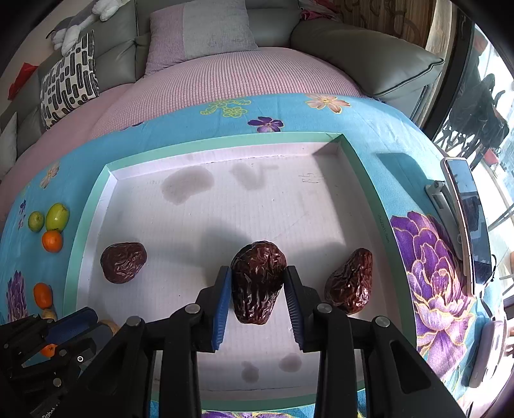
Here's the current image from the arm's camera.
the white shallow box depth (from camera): 178 mm.
